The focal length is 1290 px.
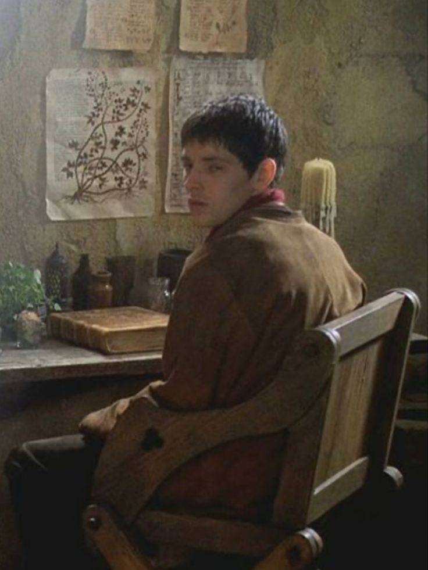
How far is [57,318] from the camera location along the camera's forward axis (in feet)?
11.5

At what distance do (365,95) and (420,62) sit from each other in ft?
0.77

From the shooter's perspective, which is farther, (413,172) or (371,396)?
(413,172)

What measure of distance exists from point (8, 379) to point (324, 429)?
0.95 metres

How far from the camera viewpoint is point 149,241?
12.6 ft

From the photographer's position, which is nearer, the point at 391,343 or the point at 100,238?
the point at 391,343

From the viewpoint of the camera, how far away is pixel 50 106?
3.60 metres

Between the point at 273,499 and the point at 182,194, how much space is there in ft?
4.52

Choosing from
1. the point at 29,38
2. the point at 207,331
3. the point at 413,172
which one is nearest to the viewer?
the point at 207,331

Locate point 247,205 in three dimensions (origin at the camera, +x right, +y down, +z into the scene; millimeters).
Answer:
(74, -175, 2867)

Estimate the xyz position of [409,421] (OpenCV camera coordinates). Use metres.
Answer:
(0.57, 0.40, 3.80)

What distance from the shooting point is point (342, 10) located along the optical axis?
4.02 meters

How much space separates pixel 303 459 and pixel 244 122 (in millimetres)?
777

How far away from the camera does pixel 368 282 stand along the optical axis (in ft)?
13.9

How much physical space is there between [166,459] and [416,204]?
1.87 m

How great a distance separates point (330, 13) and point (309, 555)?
1974mm

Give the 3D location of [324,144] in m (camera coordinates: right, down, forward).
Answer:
(0.35, -0.44, 4.07)

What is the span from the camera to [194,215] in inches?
115

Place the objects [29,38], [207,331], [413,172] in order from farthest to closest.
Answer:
[413,172] > [29,38] > [207,331]

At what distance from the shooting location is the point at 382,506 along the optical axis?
3.75 meters

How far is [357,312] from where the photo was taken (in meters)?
2.69

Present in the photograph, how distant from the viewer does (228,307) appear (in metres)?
2.67
